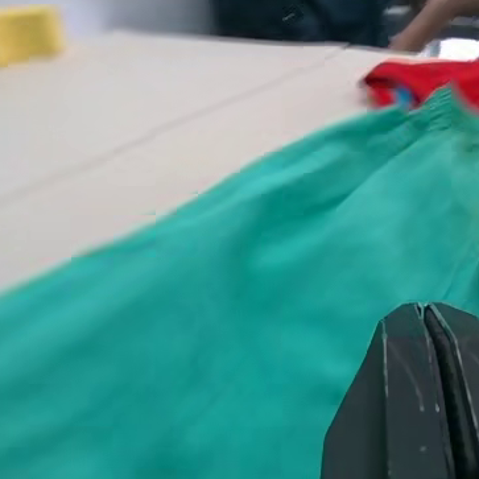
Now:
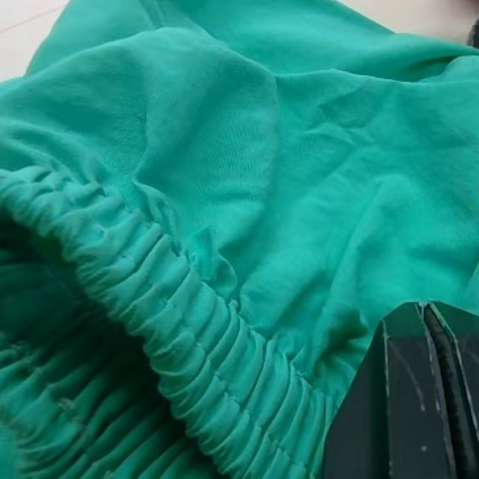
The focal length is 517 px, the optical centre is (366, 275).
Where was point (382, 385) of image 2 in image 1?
on the gripper
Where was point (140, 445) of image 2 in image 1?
out of view
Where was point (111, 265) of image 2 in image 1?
out of view
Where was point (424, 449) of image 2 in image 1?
on the gripper
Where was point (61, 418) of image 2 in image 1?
out of view
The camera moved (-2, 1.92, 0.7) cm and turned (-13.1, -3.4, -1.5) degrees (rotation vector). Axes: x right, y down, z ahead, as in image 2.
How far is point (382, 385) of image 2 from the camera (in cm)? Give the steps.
In image 1: it moves with the camera, so can't triangulate
Estimated depth ≈ 6.4 cm
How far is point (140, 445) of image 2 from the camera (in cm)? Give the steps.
In image 1: out of view, so can't triangulate
Estimated depth ≈ 7.0 cm
